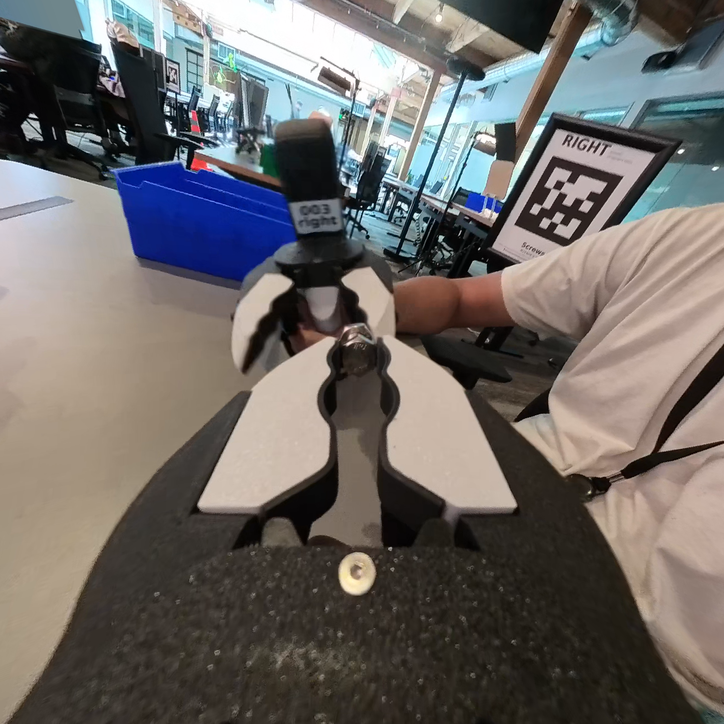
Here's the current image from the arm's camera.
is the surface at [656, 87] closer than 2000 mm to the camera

No.

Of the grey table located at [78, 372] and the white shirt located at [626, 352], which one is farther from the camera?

My answer is the white shirt.

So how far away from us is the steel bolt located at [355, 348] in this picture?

That's 12.7 cm.

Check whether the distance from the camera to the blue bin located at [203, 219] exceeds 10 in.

Yes.

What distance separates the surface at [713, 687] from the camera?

Close to 26.9 cm.

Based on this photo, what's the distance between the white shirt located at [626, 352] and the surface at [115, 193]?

I'd say 90.2 cm.

